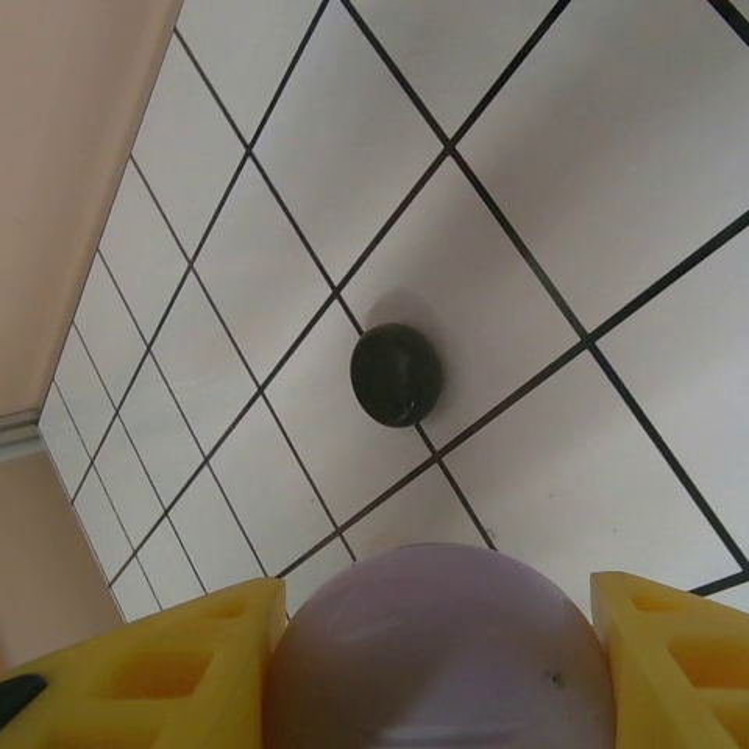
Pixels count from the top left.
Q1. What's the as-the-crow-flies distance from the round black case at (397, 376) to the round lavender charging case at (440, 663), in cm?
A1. 20.5 cm

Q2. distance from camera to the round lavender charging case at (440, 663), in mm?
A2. 78 mm

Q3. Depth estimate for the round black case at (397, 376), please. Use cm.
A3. 27.9 cm

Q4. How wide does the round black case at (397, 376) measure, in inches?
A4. 1.8 in

